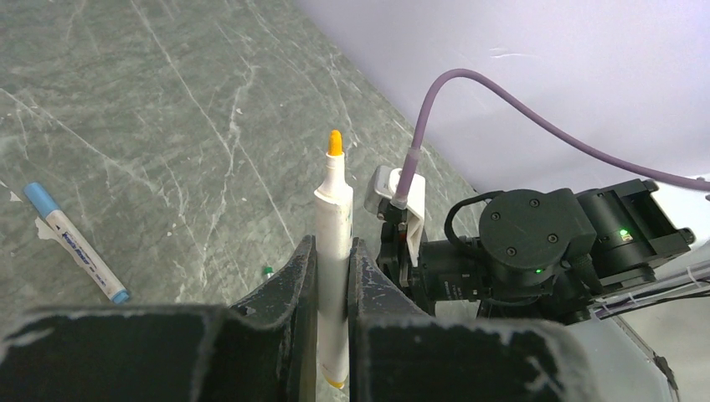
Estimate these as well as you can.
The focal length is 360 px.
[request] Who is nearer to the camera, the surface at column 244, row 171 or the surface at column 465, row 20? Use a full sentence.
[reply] Looking at the surface at column 244, row 171 and the surface at column 465, row 20, the camera sits closer to the surface at column 244, row 171.
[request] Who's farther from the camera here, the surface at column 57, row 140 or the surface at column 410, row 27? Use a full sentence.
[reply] Of the surface at column 57, row 140 and the surface at column 410, row 27, the more distant from the viewpoint is the surface at column 410, row 27.
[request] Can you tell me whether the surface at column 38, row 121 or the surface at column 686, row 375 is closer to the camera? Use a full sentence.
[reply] In this photo, of the surface at column 38, row 121 and the surface at column 686, row 375, the one closer to the camera is the surface at column 38, row 121.
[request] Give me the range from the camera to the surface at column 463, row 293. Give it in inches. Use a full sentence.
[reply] The surface at column 463, row 293 is at a depth of 12.4 in.
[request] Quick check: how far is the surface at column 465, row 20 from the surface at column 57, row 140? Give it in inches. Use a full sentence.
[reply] The vector from the surface at column 465, row 20 to the surface at column 57, row 140 has a length of 25.6 in.
